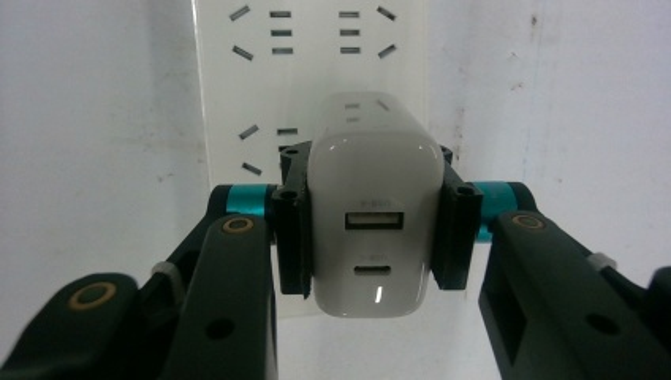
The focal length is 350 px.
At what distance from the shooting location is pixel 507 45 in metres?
0.169

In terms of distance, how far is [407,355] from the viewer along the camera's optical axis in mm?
187

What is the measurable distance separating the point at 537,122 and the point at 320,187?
0.146 metres

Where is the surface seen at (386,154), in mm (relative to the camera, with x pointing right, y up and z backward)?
(12, 8, -82)

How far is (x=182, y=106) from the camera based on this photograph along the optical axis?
151mm

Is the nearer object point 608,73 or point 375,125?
point 375,125

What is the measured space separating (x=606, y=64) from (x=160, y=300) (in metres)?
0.226

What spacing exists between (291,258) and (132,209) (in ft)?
0.351

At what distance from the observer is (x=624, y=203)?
0.632ft

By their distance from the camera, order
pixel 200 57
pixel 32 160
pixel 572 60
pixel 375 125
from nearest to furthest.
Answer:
1. pixel 375 125
2. pixel 200 57
3. pixel 32 160
4. pixel 572 60

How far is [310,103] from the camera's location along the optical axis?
0.130 m

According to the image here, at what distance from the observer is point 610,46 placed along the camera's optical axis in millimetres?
177

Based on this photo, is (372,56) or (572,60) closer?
(372,56)

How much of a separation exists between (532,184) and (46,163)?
0.232 meters

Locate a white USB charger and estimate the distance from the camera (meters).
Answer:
(372, 230), 0.089 meters

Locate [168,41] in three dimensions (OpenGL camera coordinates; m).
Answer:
(-0.071, 0.063, -0.146)

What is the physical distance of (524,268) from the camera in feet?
0.204

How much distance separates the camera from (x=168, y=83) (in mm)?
149
